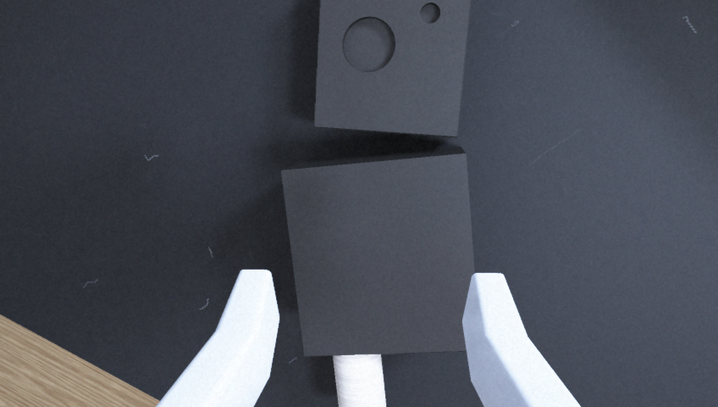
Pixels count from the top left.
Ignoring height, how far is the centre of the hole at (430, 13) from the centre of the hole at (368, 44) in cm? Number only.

2.7

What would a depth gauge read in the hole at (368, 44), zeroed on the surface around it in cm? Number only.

0.4

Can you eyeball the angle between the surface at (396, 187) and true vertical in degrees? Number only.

90

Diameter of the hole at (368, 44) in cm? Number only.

2.2

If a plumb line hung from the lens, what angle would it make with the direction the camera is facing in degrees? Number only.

13

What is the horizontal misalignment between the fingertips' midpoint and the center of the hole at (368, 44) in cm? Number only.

7.1

